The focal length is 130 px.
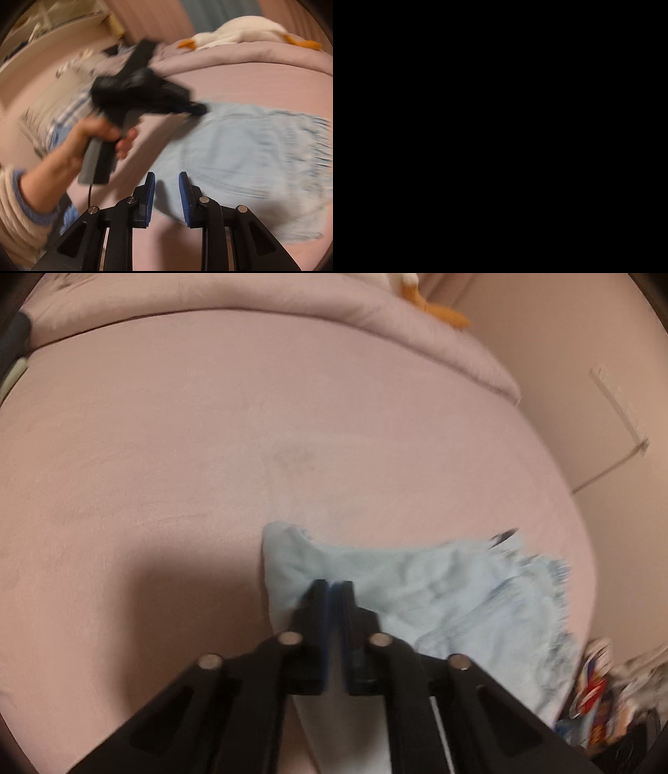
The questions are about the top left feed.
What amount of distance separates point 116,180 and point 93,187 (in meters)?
0.075

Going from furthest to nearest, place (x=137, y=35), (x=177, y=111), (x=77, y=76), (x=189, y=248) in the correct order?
(x=137, y=35) → (x=77, y=76) → (x=177, y=111) → (x=189, y=248)

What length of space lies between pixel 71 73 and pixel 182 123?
4.036 feet

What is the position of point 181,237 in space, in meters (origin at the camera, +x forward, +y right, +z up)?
(0.107, 0.017, -0.099)

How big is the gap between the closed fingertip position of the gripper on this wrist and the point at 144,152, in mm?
113

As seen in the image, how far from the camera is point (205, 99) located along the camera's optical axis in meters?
0.275

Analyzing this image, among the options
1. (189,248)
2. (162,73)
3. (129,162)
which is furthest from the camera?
(162,73)

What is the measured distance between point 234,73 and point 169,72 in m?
0.318

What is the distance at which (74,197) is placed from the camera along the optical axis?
0.791ft

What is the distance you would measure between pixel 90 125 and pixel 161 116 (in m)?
0.193

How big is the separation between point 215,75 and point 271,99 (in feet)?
0.756

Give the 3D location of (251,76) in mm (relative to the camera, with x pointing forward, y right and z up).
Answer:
(269, 244, 189)

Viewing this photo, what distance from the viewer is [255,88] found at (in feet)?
0.734

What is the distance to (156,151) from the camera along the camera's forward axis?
215 millimetres

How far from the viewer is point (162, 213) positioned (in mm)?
134

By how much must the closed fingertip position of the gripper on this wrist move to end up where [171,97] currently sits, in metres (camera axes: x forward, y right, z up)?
(0.016, 0.005, 0.091)

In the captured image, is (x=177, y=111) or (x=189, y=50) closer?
(x=177, y=111)

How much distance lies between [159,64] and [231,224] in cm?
66.8

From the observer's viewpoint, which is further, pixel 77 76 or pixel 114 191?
pixel 77 76

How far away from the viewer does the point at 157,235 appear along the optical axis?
0.118 m

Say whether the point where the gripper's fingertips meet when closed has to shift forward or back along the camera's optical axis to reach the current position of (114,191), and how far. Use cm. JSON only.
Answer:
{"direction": "forward", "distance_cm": 6.7}

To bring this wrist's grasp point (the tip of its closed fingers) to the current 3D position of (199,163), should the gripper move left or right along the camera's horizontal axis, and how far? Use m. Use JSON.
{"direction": "right", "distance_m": 0.039}

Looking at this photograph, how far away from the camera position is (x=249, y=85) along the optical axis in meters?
0.244

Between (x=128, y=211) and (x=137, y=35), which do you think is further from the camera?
(x=137, y=35)

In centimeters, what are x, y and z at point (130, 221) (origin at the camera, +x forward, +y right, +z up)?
(6.0, -2.0, -4.4)

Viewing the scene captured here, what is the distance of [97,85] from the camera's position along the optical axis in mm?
125

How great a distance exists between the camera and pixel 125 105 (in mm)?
143
